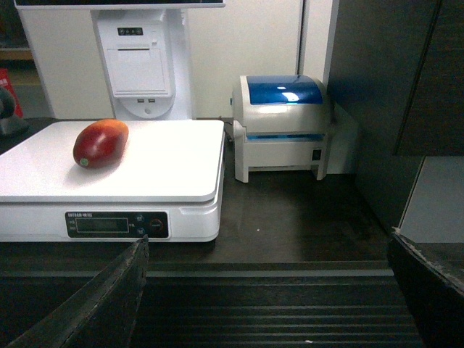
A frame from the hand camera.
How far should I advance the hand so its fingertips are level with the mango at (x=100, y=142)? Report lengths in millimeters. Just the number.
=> 282
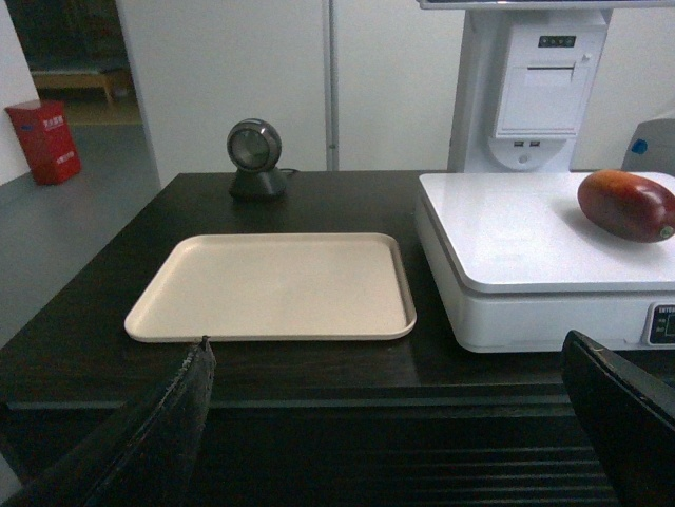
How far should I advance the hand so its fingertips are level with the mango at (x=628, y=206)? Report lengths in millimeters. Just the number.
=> 282
